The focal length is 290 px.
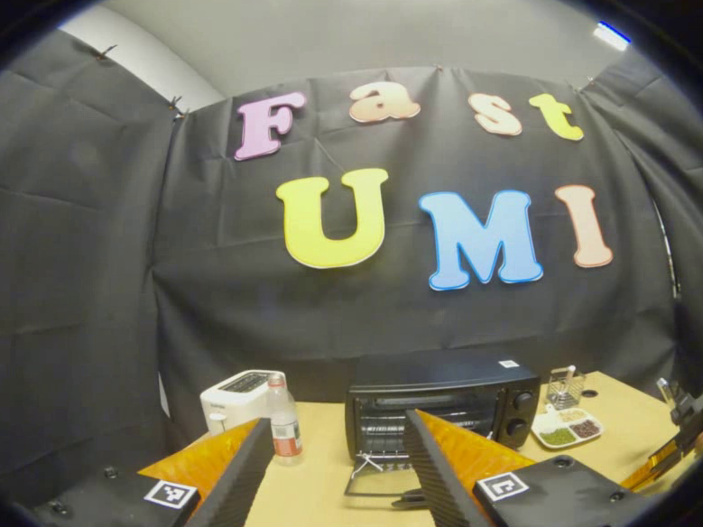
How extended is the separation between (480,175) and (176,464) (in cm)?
101.3

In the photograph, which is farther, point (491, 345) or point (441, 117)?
point (441, 117)

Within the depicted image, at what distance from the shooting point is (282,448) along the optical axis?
1.452 feet

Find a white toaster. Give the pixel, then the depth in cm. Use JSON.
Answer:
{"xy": [233, 398], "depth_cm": 47.6}

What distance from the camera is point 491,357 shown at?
551 millimetres

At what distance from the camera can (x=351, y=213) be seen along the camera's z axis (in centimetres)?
87.8

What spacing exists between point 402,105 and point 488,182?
0.47 metres

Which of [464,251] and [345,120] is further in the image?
[345,120]

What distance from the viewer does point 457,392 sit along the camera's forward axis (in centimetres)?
42.0

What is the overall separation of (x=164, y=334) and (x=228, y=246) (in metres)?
0.45

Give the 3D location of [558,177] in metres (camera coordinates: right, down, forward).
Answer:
(0.746, -0.371, 0.802)

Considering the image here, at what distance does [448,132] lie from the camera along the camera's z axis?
892 mm

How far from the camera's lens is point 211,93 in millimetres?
2237

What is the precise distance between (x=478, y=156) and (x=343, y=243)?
1.900ft

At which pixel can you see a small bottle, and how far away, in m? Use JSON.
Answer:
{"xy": [284, 424], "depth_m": 0.449}

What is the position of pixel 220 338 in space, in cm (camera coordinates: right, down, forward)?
(-43.3, 27.9, 85.7)

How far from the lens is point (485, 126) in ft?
2.87

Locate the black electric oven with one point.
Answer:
(440,398)

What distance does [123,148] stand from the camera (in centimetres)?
80.9

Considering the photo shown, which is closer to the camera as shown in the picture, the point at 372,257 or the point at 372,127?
the point at 372,257
